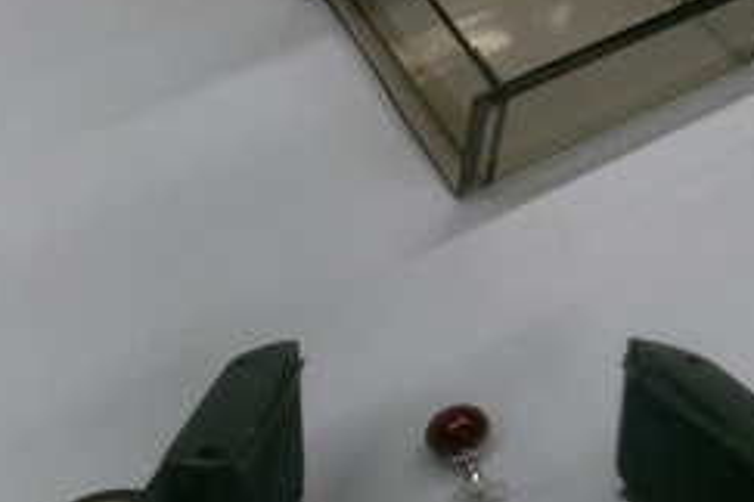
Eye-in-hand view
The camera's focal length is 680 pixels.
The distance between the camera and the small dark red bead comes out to twelve centimetres.
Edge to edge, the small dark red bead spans one centimetre.
